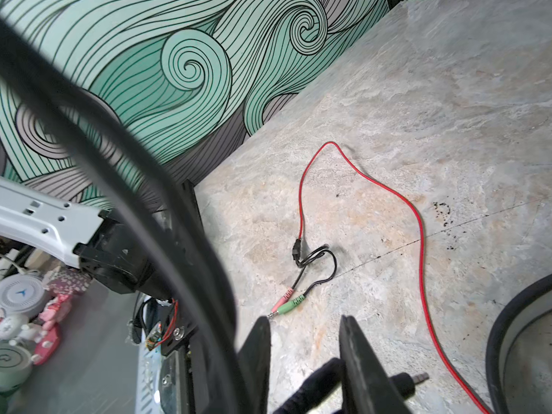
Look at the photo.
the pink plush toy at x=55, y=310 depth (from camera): 52.7 cm.
